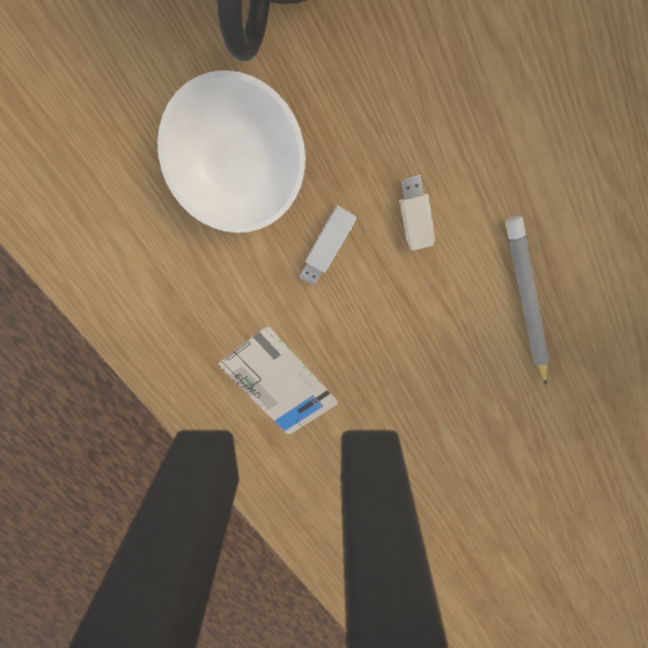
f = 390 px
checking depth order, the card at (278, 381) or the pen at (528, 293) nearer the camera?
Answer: The pen.
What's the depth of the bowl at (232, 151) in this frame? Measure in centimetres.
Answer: 24.1 cm.
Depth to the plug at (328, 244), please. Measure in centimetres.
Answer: 25.7 cm.
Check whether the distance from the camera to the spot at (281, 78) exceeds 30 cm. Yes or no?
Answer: No.
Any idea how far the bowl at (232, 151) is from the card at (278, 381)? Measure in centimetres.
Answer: 16.8 cm.
